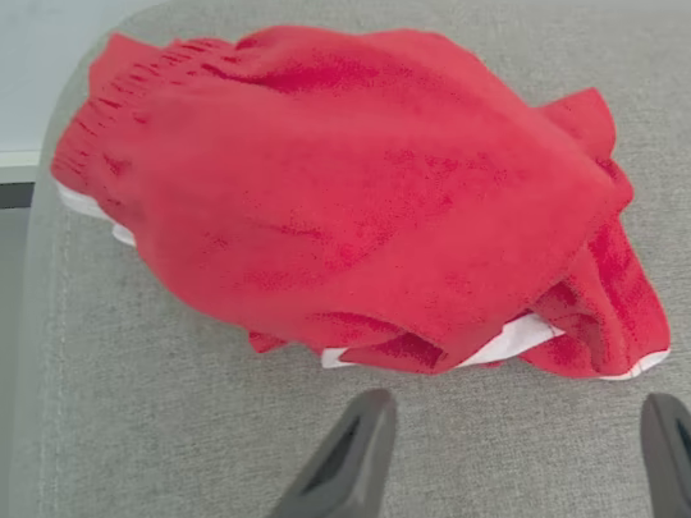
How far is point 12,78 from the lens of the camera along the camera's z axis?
1.733ft

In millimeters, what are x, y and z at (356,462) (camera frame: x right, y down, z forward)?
(1, 29, 91)

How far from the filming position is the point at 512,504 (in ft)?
0.626

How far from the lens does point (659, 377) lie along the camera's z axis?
20.1cm

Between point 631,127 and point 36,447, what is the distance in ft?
0.823

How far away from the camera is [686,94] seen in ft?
0.894

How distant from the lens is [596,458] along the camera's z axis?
192 millimetres

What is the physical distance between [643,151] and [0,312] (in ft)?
1.874

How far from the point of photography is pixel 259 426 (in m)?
0.215

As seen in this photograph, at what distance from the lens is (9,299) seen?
2.107ft

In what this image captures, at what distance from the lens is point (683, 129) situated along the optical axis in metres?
0.260

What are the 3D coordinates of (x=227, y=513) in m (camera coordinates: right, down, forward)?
(-0.037, 0.079, 0.201)

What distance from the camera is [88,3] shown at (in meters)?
0.471

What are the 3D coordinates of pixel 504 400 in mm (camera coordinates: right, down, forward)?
(53, 48, 208)
